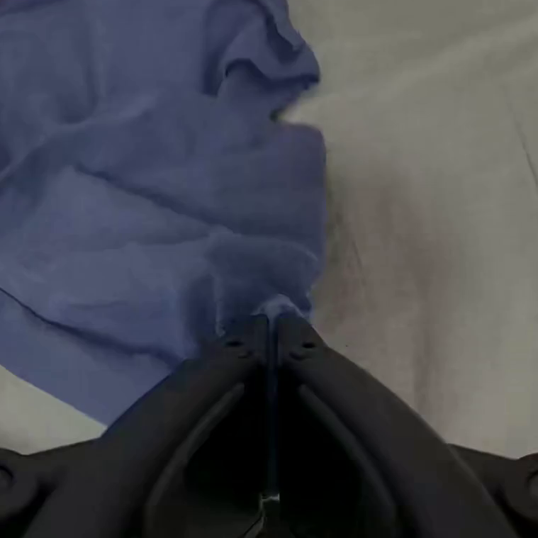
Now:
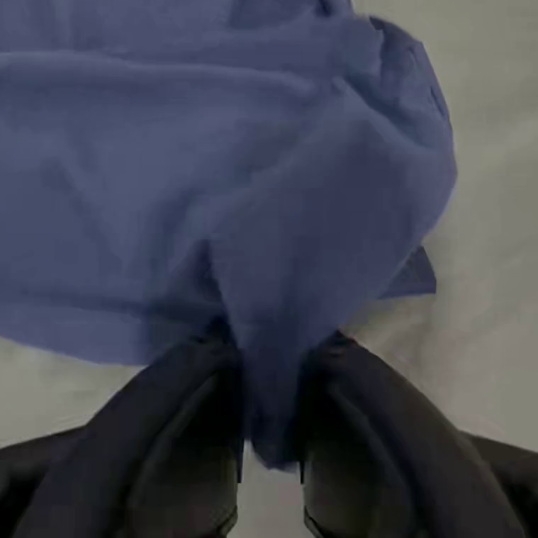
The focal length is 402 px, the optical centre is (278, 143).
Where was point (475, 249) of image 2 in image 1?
[383, 153]
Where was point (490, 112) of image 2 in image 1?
[393, 68]
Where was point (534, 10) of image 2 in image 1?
out of view
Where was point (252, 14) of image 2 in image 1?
[224, 36]
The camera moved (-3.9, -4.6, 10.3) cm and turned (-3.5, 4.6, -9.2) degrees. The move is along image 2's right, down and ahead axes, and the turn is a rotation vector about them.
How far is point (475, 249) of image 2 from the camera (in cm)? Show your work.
Match in image 1: (383, 153)
Lens distortion: too large to triangulate
Depth by eye: about 15.9 cm
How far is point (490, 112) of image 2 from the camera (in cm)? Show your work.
Match in image 1: (393, 68)
Lens distortion: too large to triangulate
Depth by eye: about 19.4 cm
